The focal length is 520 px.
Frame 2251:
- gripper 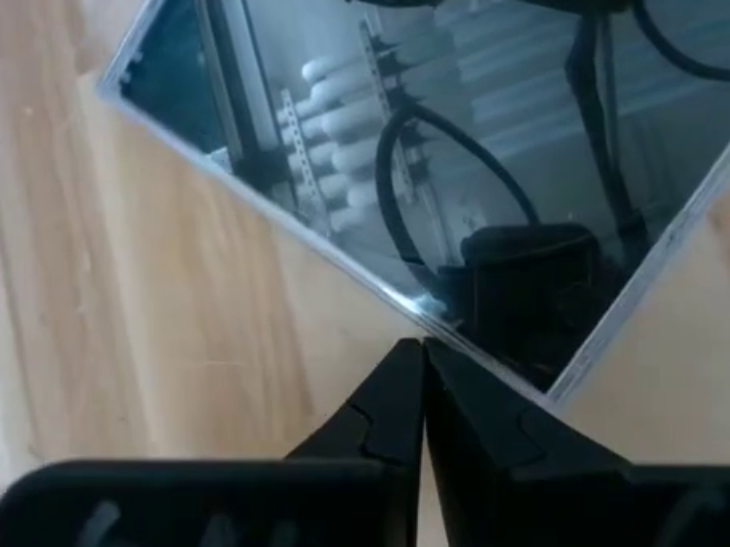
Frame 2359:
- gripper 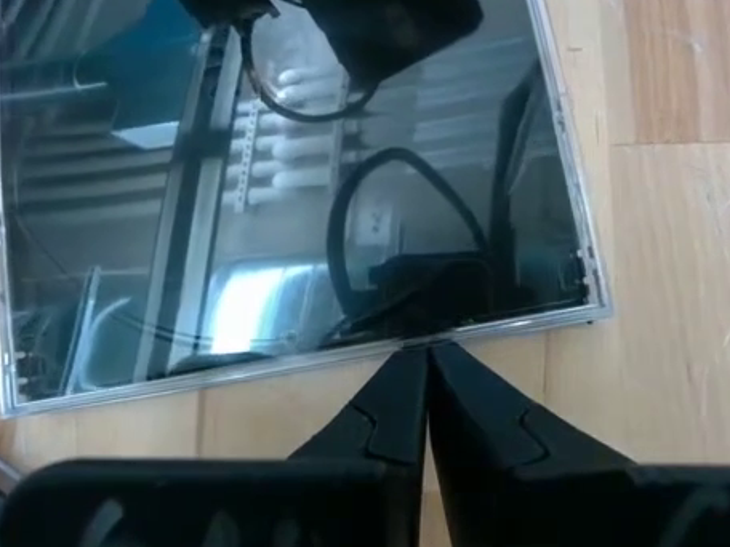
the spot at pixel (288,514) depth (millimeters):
35
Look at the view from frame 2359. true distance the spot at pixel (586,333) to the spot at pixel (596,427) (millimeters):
18
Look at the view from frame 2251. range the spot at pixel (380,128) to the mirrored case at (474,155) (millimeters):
21
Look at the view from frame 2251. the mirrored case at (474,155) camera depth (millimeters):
108
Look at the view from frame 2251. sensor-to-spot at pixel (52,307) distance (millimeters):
122
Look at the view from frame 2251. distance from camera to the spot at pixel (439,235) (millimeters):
109
